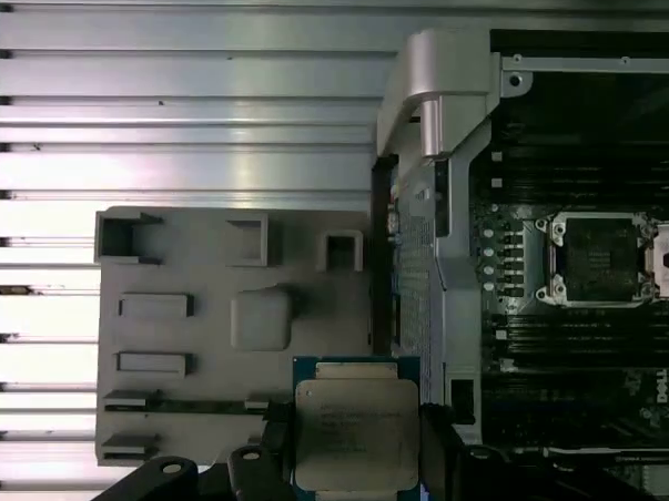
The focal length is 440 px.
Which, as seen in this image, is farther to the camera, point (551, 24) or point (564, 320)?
point (551, 24)

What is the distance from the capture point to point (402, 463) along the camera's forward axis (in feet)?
0.49

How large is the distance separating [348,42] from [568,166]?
0.21 metres

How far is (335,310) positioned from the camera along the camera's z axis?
0.35 metres

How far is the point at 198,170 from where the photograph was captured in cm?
36.3

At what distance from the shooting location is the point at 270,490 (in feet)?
0.31

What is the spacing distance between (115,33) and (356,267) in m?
0.28

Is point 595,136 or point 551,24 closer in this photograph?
point 595,136

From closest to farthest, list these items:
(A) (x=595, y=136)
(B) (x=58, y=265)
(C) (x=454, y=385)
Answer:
(C) (x=454, y=385), (A) (x=595, y=136), (B) (x=58, y=265)

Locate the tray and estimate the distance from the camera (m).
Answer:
[204, 340], 0.351 m

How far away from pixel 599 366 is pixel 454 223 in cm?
22.7

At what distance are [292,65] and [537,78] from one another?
8.58 inches

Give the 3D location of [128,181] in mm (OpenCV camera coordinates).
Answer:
(-171, -57, 361)

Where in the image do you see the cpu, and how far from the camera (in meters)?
(356, 426), 0.151 meters

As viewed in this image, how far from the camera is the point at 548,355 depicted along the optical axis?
1.126ft

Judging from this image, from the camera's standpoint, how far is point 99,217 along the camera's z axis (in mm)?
315

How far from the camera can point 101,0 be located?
0.37m

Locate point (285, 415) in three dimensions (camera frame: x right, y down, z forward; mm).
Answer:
(-16, 54, 144)

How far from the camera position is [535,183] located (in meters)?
0.35
